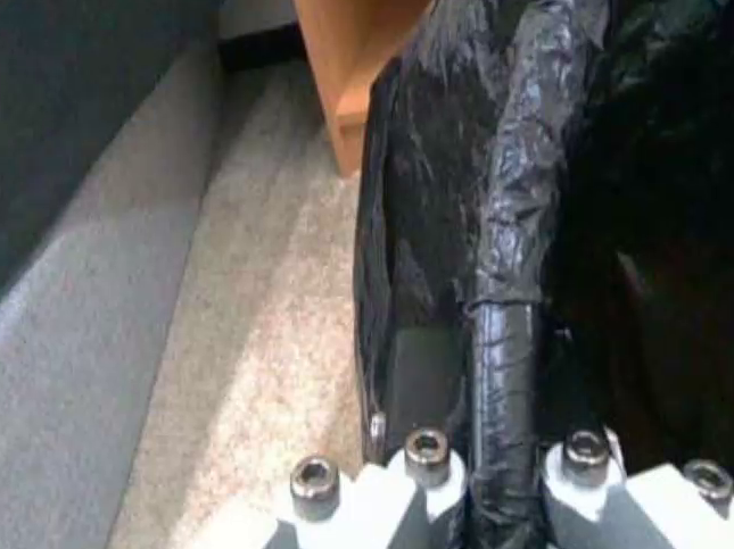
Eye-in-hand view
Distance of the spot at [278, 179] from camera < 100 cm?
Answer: yes
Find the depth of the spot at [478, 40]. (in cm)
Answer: 11.7 cm
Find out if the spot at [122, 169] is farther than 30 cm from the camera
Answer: yes
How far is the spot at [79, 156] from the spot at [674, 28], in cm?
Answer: 46.1 cm
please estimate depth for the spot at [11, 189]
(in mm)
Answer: 411 mm
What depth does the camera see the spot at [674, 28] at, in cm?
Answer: 13.7 cm
